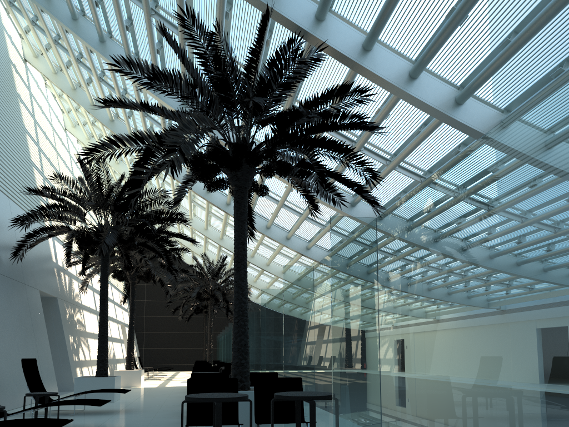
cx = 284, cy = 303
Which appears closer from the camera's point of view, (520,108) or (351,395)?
(520,108)

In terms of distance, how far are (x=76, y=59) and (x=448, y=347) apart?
17816mm

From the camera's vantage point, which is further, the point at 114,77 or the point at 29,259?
the point at 114,77

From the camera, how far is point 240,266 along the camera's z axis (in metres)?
8.24

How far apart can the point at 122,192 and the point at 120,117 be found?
27.0 ft

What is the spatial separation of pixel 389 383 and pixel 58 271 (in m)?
16.0

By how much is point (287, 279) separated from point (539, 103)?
17.6 ft

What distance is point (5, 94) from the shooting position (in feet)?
51.4

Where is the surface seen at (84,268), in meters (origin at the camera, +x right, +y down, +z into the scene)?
(-6.12, -1.07, 14.85)

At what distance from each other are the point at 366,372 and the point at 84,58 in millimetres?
16991

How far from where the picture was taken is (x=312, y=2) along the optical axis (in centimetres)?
842

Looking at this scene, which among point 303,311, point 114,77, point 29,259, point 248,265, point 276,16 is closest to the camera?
point 303,311

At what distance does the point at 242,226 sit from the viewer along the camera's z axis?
832 centimetres

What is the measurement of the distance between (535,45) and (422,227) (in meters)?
29.2

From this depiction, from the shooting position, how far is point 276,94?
292 inches

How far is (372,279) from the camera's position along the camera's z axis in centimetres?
507

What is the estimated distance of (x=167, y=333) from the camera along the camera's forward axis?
37.5 m

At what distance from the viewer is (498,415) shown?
3.01 metres

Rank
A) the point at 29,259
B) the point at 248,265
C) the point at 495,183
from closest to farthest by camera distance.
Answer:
1. the point at 495,183
2. the point at 29,259
3. the point at 248,265

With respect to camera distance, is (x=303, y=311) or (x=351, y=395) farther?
(x=303, y=311)

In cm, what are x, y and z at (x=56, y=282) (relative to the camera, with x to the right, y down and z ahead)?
(-803, -74, 1710)

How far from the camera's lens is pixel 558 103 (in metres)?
2.55

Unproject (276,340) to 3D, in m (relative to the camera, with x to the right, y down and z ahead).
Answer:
(-0.18, 0.80, 10.56)
